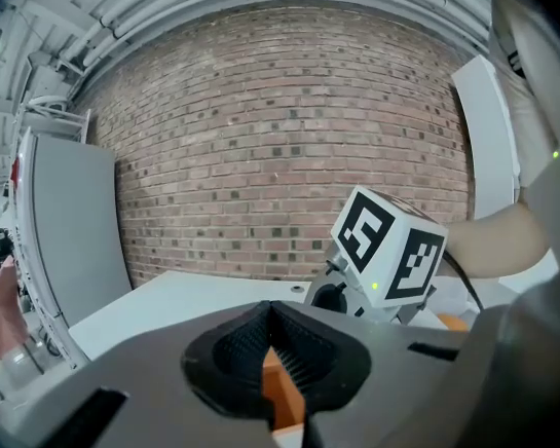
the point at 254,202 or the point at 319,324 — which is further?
the point at 254,202

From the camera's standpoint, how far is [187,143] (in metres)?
0.657

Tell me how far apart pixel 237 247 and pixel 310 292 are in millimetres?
570

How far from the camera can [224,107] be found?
2.039 feet

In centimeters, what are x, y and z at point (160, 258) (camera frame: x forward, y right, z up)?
(76.7, -71.4, -20.8)

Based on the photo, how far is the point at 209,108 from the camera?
2.048ft

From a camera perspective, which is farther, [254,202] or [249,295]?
[254,202]

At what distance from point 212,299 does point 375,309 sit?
2.001ft

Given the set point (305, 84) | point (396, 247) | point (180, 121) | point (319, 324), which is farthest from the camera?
point (180, 121)

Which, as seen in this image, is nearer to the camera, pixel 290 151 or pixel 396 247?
pixel 396 247

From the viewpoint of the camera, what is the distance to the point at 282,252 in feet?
2.338

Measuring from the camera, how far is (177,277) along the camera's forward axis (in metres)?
0.703

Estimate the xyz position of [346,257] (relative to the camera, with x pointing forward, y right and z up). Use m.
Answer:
(0.140, 0.063, -0.031)

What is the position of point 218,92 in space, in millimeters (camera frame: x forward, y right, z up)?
(609, -297, 667)

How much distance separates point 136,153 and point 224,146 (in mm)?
622

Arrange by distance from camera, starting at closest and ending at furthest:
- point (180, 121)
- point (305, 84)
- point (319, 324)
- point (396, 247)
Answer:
point (319, 324) → point (396, 247) → point (305, 84) → point (180, 121)

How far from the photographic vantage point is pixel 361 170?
63.6 centimetres

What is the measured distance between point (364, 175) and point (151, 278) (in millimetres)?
1366

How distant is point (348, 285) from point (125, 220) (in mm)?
1243

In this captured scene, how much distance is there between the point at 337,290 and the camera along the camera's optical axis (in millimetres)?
172

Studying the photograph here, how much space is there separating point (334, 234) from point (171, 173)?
865mm

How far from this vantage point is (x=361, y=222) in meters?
0.130

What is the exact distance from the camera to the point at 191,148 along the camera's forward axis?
0.661 m
